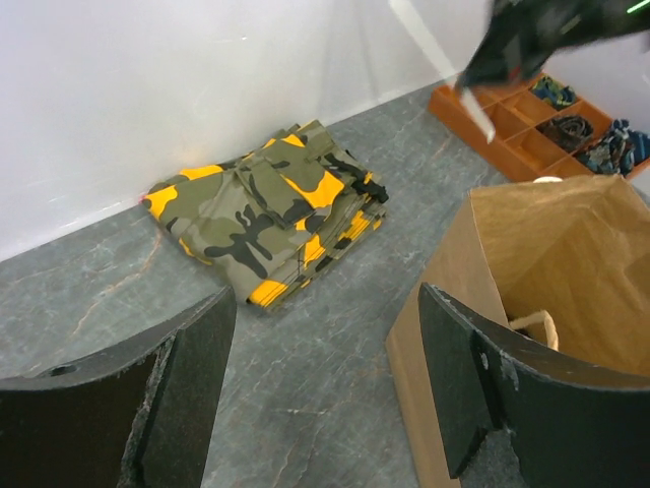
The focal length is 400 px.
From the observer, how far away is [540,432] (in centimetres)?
6.5

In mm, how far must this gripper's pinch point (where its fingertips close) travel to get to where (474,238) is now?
143

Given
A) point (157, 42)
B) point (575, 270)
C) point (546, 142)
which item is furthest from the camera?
point (546, 142)

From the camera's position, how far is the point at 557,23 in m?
0.387

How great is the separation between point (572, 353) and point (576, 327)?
0.091ft

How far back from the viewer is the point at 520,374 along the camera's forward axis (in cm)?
7.2

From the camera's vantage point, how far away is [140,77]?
488 millimetres

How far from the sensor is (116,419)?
0.221ft

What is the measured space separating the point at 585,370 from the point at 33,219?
647 mm

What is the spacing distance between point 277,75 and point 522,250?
1.465 ft

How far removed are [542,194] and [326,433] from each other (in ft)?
1.127

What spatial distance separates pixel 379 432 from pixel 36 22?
0.563 m

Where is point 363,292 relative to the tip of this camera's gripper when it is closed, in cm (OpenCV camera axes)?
(4.7, 4.7, 41.1)

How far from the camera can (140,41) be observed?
457 mm

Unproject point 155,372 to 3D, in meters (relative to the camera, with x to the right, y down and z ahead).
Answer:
(-0.036, 0.026, 0.082)

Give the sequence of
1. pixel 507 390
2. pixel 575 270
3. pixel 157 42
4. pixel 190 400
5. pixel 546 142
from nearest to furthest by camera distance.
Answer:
pixel 507 390, pixel 190 400, pixel 575 270, pixel 157 42, pixel 546 142

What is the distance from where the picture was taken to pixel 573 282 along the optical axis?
0.345 meters

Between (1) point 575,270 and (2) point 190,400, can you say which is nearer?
(2) point 190,400

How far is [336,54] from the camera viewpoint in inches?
25.57

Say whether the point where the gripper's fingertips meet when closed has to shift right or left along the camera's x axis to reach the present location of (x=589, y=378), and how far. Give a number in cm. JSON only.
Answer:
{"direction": "right", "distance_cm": 4.6}

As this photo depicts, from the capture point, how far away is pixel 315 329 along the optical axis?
0.524 metres

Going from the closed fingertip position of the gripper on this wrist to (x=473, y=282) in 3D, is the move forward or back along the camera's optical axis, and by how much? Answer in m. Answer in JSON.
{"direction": "forward", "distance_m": 0.104}

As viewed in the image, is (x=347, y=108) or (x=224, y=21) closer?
(x=224, y=21)

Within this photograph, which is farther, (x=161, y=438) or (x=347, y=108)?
(x=347, y=108)

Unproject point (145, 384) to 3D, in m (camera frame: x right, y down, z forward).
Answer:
(-0.036, 0.027, 0.078)

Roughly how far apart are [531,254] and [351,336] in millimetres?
249

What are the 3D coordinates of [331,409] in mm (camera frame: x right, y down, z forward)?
(1, 195, 472)
